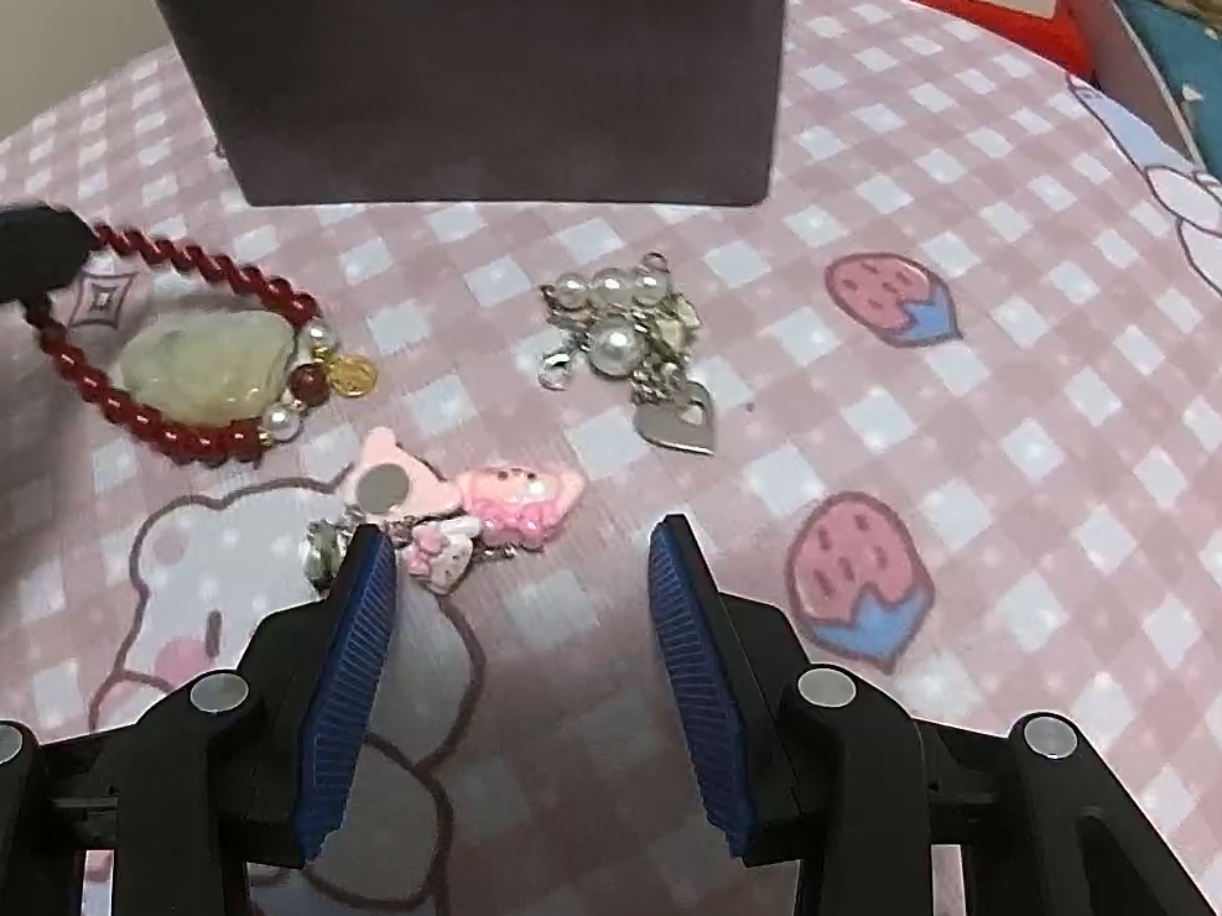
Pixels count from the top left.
To grasp the pink charm seen at (516, 504), the gripper must open about 2.0 centimetres.
